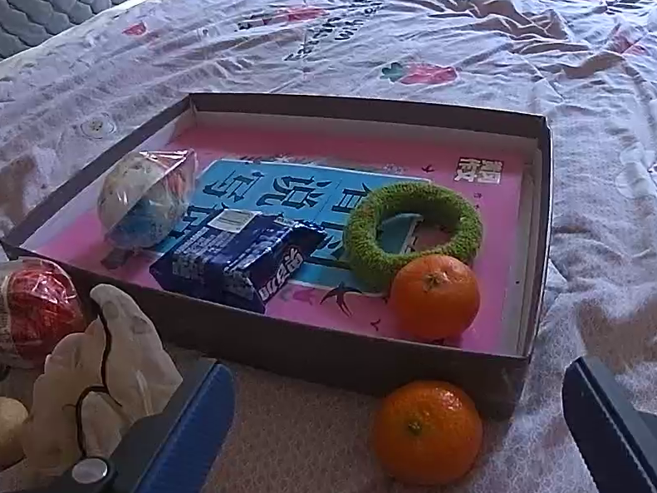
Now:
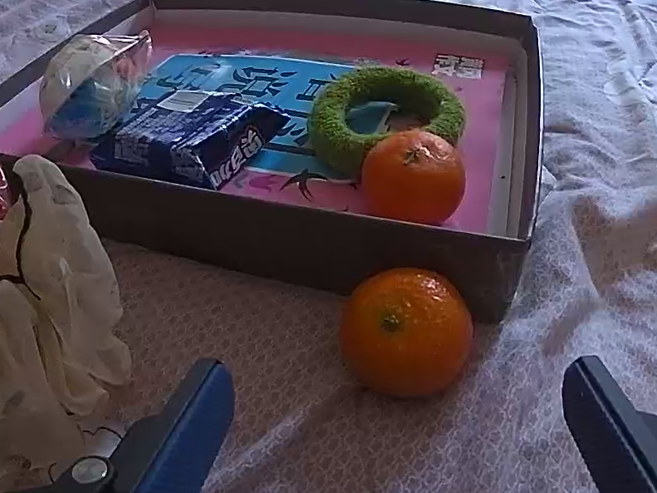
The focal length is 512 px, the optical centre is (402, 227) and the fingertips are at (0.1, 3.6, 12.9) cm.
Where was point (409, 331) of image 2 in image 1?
[428, 436]
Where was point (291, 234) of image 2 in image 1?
[331, 350]
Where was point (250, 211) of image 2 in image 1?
[295, 331]
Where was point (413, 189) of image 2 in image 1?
[434, 310]
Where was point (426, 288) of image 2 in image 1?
[442, 400]
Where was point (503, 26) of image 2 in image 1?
[520, 127]
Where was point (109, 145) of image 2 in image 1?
[167, 263]
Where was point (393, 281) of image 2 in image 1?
[415, 394]
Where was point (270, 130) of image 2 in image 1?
[309, 247]
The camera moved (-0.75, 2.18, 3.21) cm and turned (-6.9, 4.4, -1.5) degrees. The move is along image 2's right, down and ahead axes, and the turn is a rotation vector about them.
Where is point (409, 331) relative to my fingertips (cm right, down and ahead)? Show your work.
In image 1: (428, 436)
Lens distortion: too large to triangulate
Estimated depth ≈ 13.9 cm
Right of the camera = (x − centre x) × depth / focal length = (409 − 402) × 13.9 / 512 = 0.2 cm
Down from the camera = (y − centre y) × depth / focal length = (331 − 227) × 13.9 / 512 = 2.8 cm
Offset = (right, down, depth) − fingertips = (0.2, 2.8, 13.9) − (0.1, 3.6, 12.9) = (0.1, -0.8, 1.0) cm
Between the fingers? maybe
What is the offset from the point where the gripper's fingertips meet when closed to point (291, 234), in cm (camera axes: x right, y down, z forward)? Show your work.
In image 1: (331, 350)
Lens distortion: too large to triangulate
Estimated depth ≈ 16.5 cm
Right of the camera = (x − centre x) × depth / focal length = (291 − 402) × 16.5 / 512 = -3.6 cm
Down from the camera = (y − centre y) × depth / focal length = (234 − 227) × 16.5 / 512 = 0.2 cm
Offset = (right, down, depth) − fingertips = (-3.6, 0.2, 16.5) − (0.1, 3.6, 12.9) = (-3.7, -3.4, 3.6) cm
Between the fingers? no
